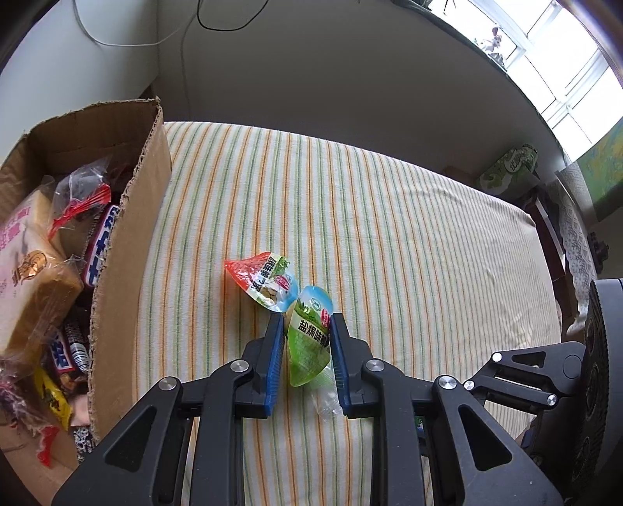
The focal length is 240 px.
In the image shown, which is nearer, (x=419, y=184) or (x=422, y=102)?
(x=419, y=184)

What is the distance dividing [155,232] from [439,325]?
229 millimetres

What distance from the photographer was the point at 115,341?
0.283 feet

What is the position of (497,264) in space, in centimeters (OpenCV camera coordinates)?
(24.1, 0.7, 23.0)

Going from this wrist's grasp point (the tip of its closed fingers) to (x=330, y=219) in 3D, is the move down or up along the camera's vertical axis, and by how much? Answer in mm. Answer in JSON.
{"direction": "up", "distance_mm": 65}

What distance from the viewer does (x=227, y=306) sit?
0.440ft

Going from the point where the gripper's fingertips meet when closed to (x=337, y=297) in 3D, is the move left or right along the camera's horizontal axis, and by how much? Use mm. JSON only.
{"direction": "right", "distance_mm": 20}

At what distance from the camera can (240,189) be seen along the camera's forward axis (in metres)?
0.166

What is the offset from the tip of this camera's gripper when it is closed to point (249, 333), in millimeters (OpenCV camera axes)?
(-34, 9, 1)

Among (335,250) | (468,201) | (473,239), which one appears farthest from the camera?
(468,201)

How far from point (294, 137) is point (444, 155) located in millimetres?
714

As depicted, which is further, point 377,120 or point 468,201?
point 377,120

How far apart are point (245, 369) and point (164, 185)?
140mm

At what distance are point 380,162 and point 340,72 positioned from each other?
39.7cm

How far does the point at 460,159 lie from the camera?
0.672 m

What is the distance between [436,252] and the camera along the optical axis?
20.1 centimetres

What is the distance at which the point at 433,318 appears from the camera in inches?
6.82

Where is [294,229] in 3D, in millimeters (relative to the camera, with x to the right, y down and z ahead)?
(-9, -21, 167)

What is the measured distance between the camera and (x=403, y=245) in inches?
7.52

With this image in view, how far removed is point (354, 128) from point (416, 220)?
512 mm

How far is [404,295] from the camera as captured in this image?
0.567 feet

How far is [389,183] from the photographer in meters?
0.215

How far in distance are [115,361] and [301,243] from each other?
0.455ft

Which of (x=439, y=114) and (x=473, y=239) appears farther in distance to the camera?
(x=439, y=114)

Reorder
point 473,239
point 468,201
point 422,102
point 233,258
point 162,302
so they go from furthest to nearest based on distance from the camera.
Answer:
point 422,102 → point 468,201 → point 473,239 → point 233,258 → point 162,302

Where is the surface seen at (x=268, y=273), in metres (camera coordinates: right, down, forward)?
(-0.021, 0.008, 0.129)

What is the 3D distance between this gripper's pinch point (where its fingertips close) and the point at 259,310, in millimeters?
30
